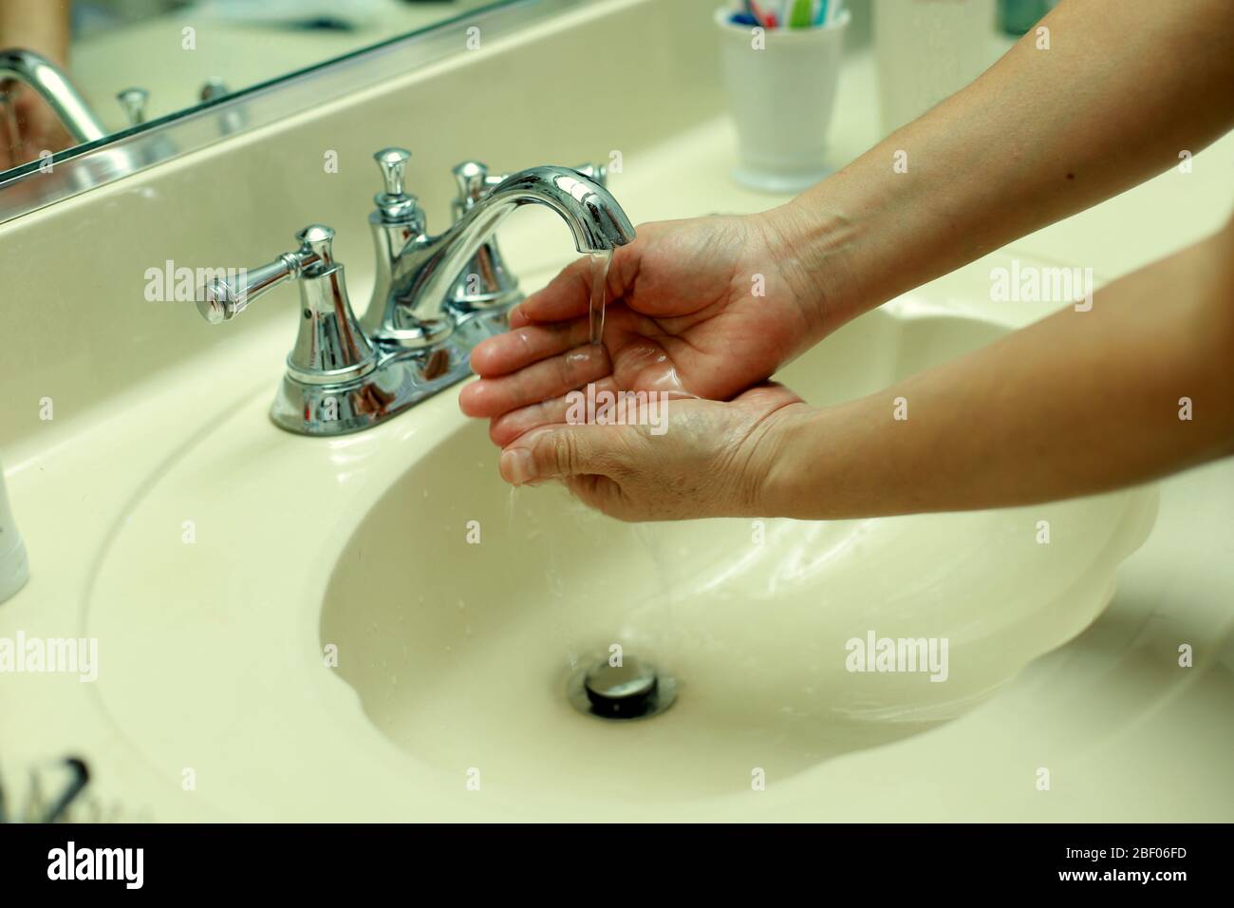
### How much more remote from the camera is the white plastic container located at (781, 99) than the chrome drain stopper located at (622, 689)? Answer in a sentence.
The white plastic container located at (781, 99) is farther from the camera than the chrome drain stopper located at (622, 689) by 19.4 cm.

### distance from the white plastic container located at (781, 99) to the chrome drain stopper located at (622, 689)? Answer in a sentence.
The Euclidean distance from the white plastic container located at (781, 99) to the chrome drain stopper located at (622, 689) measures 37.6 cm.

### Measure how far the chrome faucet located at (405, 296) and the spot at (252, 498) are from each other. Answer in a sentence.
The distance separating the chrome faucet located at (405, 296) and the spot at (252, 498) is roughly 12.3 cm.

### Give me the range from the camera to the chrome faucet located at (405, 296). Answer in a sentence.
Along the camera's viewing axis, the chrome faucet located at (405, 296) is 90.5 cm out.

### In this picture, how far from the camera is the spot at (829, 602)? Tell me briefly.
The depth of the spot at (829, 602) is 95.5 cm.

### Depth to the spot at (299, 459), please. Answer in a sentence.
The picture puts the spot at (299, 459) at a depth of 87.8 cm.

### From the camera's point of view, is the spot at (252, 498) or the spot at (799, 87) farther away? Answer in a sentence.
When the spot at (799, 87) and the spot at (252, 498) are compared by camera distance, the farther is the spot at (799, 87).

